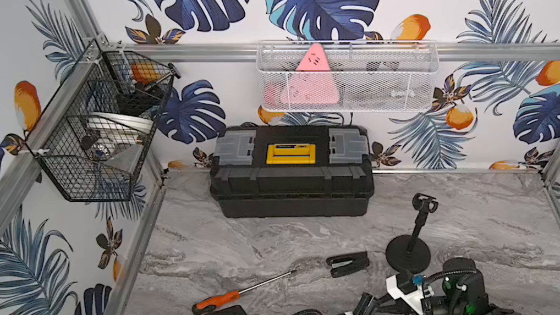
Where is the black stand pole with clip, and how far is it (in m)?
(426, 204), 0.891 m
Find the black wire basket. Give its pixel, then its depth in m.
(91, 144), 0.848 m
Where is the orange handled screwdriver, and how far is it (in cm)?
(208, 302), 93.9 cm
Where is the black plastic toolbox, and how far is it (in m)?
(257, 170), 0.999 m
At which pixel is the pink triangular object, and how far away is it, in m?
(312, 82), 0.914 m
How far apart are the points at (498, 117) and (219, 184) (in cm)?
76.6
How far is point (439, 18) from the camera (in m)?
0.902
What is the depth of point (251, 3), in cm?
87.6
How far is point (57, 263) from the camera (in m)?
0.827
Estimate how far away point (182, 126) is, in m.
1.154
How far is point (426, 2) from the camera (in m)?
0.875
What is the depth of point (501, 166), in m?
1.265
